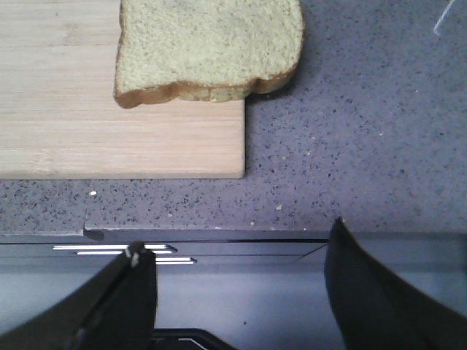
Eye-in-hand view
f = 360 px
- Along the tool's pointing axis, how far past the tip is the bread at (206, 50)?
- 18.0 cm
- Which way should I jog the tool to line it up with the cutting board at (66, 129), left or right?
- Left
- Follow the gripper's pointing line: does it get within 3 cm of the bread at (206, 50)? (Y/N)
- N
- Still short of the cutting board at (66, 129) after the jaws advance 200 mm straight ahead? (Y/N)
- N
